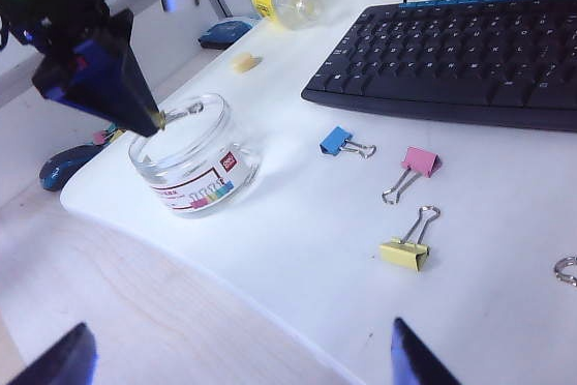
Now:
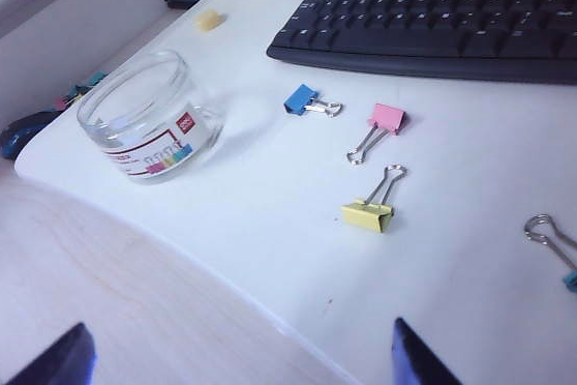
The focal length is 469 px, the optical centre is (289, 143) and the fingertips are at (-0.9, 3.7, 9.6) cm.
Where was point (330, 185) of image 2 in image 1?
[366, 224]
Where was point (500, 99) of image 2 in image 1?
[528, 146]
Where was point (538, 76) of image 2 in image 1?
[563, 125]
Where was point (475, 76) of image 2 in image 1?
[503, 123]
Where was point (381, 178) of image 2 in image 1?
[415, 218]
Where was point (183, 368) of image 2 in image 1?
out of view
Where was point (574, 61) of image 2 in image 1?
out of view
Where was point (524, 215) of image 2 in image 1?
[554, 257]
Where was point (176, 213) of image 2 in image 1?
[219, 247]
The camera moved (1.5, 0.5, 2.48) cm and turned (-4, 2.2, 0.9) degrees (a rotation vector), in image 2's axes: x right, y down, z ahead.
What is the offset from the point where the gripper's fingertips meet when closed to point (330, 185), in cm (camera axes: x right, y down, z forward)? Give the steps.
Same point in image 1: (366, 224)
Lens distortion: small
Without the rotation = (366, 224) rotated by (4, -2.2, -0.9) degrees = (348, 189)
Disparity in x = 348 - 330 = 18 px
Pixels from centre = 348 - 289 = 59 px
Depth = (focal length * move right - pixels from centre * move ahead) / disparity = (469 * 1.5 - 59 * 2.48) / 18 = (703.5 - 146.32) / 18 = 557.18 / 18 = 31.0 cm
Right of the camera = (x - centre x) * depth / focal length = (330 - 289) * 31.0 / 469 = 2.7 cm
Down from the camera = (y - centre y) * depth / focal length = (185 - 143) * 31.0 / 469 = 2.8 cm
Offset = (right, down, depth) - fingertips = (2.7, 2.8, 31.0) - (-0.9, 3.7, 9.6) = (3.6, -0.9, 21.4) cm
Between the fingers? no
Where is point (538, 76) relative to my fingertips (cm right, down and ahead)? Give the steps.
Same point in image 1: (563, 125)
Lens distortion: small
Without the rotation = (563, 125) rotated by (4, -2.2, -0.9) degrees = (540, 89)
Disparity in y = 89 - 76 = 13 px
Pixels from centre = 89 - 143 = -54 px
Depth = (focal length * move down - pixels from centre * move ahead) / disparity = (469 * 0.5 - (-54) * 2.48) / 13 = (234.5 - (-133.92)) / 13 = 368.42 / 13 = 28.3 cm
Right of the camera = (x - centre x) * depth / focal length = (538 - 289) * 28.3 / 469 = 15.0 cm
Down from the camera = (y - centre y) * depth / focal length = (76 - 143) * 28.3 / 469 = -4.0 cm
Offset = (right, down, depth) - fingertips = (15.0, -4.0, 28.3) - (-0.9, 3.7, 9.6) = (15.9, -7.7, 18.7) cm
Between the fingers? no
